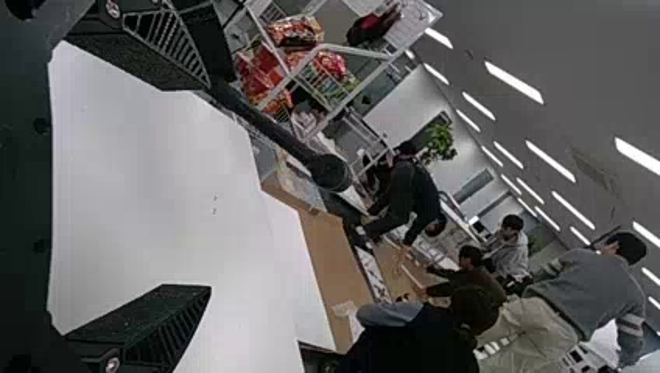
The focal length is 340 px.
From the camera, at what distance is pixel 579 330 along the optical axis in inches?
79.15

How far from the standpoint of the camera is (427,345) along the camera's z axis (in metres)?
1.215

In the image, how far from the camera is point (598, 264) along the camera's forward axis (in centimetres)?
213.9

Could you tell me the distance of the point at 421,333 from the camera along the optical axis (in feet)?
4.071

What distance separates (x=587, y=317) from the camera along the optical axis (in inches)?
79.51

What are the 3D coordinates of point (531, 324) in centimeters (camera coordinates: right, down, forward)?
(115.1, 81.8, 196.6)

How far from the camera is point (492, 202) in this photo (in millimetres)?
7335

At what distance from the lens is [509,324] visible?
200.5 centimetres

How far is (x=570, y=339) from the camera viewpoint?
76.00 inches

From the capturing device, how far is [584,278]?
210.9 cm

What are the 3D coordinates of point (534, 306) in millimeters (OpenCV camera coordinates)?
(1198, 735, 2016)
